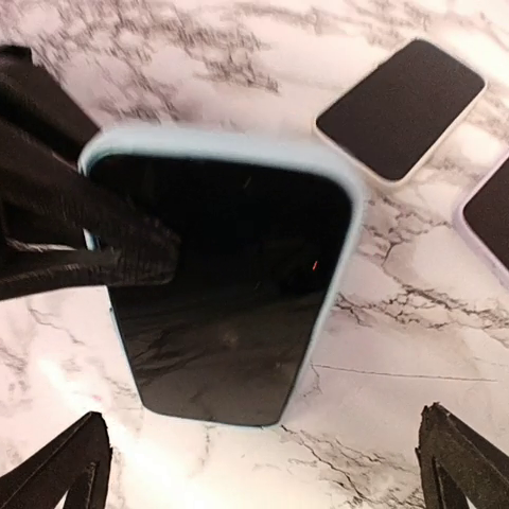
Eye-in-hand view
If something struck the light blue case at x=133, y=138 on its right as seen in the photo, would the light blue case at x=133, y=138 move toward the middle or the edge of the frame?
The edge

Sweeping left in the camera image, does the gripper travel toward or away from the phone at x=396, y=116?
Away from

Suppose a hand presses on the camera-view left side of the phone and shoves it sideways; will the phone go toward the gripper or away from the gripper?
Away from the gripper

